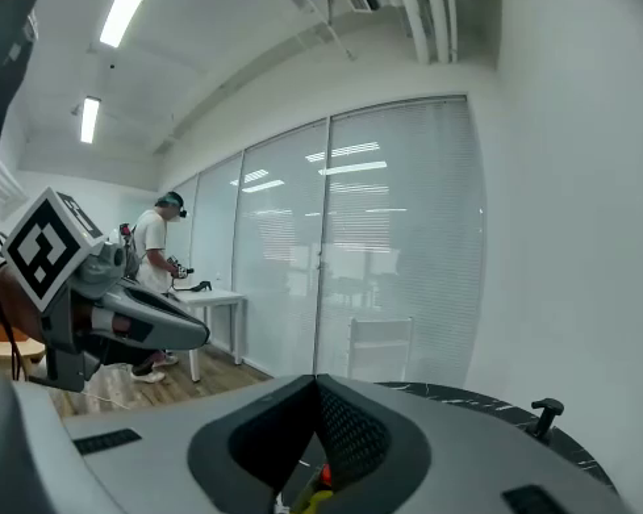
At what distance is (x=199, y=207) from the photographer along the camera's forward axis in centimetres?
252.6

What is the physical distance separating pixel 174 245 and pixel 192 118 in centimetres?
221.1

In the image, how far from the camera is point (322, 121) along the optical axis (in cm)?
161.1

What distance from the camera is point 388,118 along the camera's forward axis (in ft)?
4.389

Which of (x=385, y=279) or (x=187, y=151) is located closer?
(x=385, y=279)

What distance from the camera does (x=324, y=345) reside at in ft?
4.764

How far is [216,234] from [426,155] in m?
2.268

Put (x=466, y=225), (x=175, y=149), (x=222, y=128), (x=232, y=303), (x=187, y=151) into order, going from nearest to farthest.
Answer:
(x=466, y=225)
(x=232, y=303)
(x=222, y=128)
(x=187, y=151)
(x=175, y=149)

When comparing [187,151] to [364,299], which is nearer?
[364,299]

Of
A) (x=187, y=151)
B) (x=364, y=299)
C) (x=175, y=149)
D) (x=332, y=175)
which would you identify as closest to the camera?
(x=364, y=299)

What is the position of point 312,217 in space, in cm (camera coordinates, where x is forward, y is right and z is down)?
(158.4, -7.3, -31.7)

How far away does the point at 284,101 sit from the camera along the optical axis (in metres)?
1.839

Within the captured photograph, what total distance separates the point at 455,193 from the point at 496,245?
15.54 inches

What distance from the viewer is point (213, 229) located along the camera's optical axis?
7.486 ft

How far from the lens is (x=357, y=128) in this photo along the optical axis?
1.459 meters

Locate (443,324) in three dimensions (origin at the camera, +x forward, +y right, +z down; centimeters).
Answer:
(106.2, 75.3, 39.7)

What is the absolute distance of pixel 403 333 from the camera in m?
0.914

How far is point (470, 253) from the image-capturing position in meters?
1.030

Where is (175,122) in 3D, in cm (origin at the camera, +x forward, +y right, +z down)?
(274.0, -254.9, -244.6)

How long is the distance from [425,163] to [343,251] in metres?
0.828

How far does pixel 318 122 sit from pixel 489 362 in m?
2.207

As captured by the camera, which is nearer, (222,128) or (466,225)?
(466,225)

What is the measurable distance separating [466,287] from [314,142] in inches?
63.30
